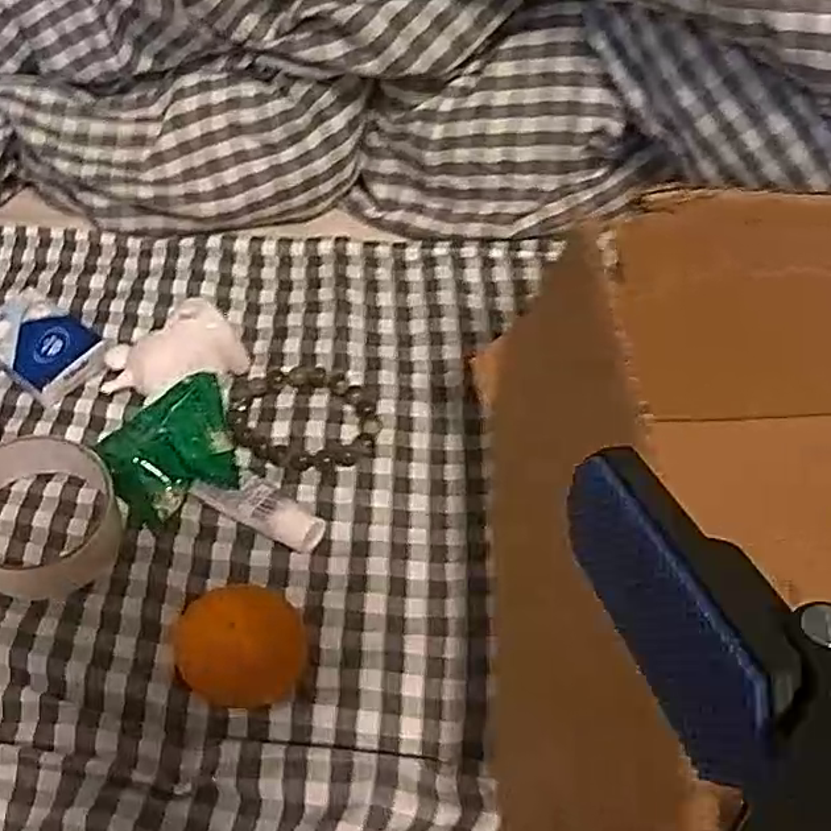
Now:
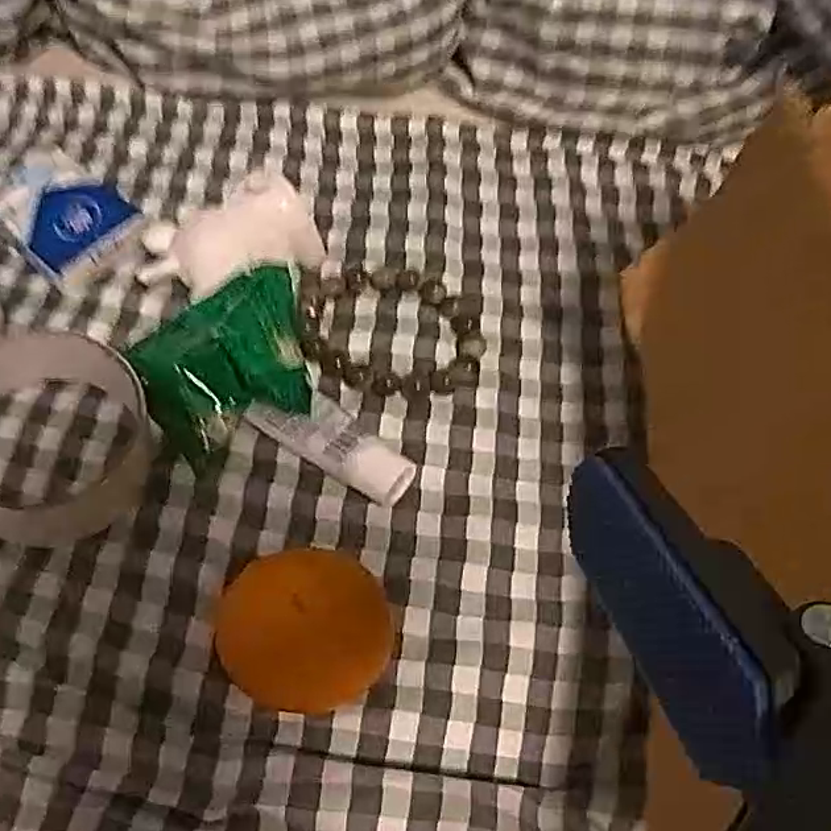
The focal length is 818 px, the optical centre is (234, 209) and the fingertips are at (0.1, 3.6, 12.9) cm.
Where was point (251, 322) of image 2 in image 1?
[188, 420]
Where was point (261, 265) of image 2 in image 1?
[196, 374]
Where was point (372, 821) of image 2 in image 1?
[301, 785]
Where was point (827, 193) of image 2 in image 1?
[605, 291]
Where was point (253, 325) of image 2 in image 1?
[191, 421]
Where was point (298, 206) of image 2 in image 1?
[225, 324]
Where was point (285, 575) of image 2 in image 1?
[223, 606]
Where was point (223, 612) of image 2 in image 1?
[179, 637]
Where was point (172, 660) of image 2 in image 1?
[145, 676]
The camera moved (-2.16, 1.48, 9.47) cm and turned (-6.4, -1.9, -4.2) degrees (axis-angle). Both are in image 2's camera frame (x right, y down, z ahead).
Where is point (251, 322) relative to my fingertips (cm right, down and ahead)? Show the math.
In image 1: (188, 420)
Lens distortion: small
Corrected for the turn = (188, 420) rotated by (6.4, 1.9, 4.2) degrees = (204, 322)
Disparity in x = 204 - 251 = -47 px
Pixels from centre = 204 - 234 = -30 px
Depth = (focal length * move right - pixels from centre * move ahead) / disparity = (818 * (-2.16) - (-30) * 9.47) / (-47) = (-1766.88 - (-284.1)) / (-47) = -1482.78 / (-47) = 31.5 cm
Right of the camera = (x - centre x) * depth / focal length = (251 - 234) * 31.5 / 818 = 0.7 cm
Down from the camera = (y - centre y) * depth / focal length = (322 - 209) * 31.5 / 818 = 4.4 cm
From the fingertips = (right, down, depth) - fingertips = (0.7, 4.4, 31.5) - (0.1, 3.6, 12.9) = (0.6, 0.8, 18.6) cm
Between the fingers? no
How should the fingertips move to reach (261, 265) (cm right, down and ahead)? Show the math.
In image 1: (196, 374)
Lens distortion: small
Corrected for the turn = (196, 374) rotated by (6.4, 1.9, 4.2) degrees = (215, 278)
Disparity in x = 215 - 261 = -46 px
Pixels from centre = 215 - 234 = -19 px
Depth = (focal length * move right - pixels from centre * move ahead) / disparity = (818 * (-2.16) - (-19) * 9.47) / (-46) = (-1766.88 - (-179.93)) / (-46) = -1586.95 / (-46) = 34.5 cm
Right of the camera = (x - centre x) * depth / focal length = (261 - 234) * 34.5 / 818 = 1.1 cm
Down from the camera = (y - centre y) * depth / focal length = (265 - 209) * 34.5 / 818 = 2.4 cm
From the fingertips = (right, down, depth) - fingertips = (1.1, 2.4, 34.5) - (0.1, 3.6, 12.9) = (1.0, -1.2, 21.6) cm
Between the fingers? no
